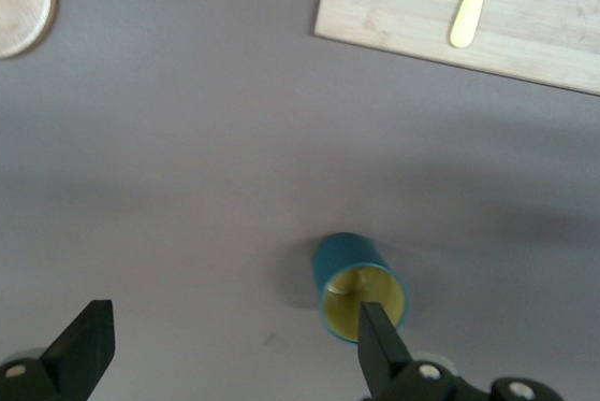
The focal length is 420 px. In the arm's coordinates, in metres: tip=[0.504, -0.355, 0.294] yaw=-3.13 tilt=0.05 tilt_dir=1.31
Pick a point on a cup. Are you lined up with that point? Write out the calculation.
Cup: pixel (338, 271)
Going straight down, the gripper lands at: (256, 185)
Gap right in the image ≈ 0.077 m
Gap up in the image ≈ -0.067 m
Image right, in the arm's axes = (cos(yaw), sin(yaw)) = (cos(-3.13), sin(-3.13)) = (-1.000, -0.012)
Image up, in the arm's axes = (-sin(yaw), cos(yaw)) = (0.012, -1.000)
Move = gap right × image right + gap up × image up = 0.077 × (-1.000, -0.012) + (-0.067) × (0.012, -1.000) = (-0.078, 0.066) m
Target = tip + move = (0.504, -0.355) + (-0.078, 0.066) = (0.426, -0.289) m
Distance to move = √((-0.078)² + 0.066²) = 0.102 m
Lined up (within 0.02 m)? 0.102 ≥ 0.02, so no
